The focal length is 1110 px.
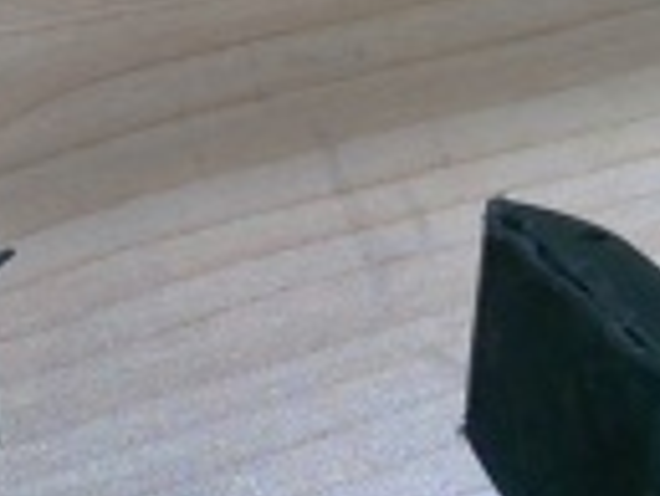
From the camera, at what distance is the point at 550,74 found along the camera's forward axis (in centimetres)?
18.0

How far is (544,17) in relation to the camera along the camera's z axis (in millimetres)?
186

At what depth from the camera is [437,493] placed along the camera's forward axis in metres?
0.14

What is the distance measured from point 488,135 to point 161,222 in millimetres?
51

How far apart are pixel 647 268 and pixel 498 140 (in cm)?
8.2

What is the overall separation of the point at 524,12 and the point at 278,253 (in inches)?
2.42

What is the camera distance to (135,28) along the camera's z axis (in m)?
0.17

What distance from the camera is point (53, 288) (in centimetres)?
14.9

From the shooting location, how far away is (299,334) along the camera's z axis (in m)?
0.15

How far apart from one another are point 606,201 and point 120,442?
7.8 centimetres

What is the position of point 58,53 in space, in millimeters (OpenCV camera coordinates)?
(-43, -31, 171)

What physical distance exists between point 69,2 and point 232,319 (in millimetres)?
64

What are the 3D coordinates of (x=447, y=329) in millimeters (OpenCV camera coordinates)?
(15, 11, 154)

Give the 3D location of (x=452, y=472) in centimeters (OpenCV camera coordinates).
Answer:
(1.4, 2.8, 14.3)

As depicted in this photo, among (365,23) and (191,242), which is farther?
(365,23)

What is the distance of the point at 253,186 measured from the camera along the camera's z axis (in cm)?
16.2

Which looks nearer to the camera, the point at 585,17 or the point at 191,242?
the point at 191,242

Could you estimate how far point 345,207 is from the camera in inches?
6.37

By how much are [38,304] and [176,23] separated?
2.18 inches

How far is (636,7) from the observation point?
0.622ft
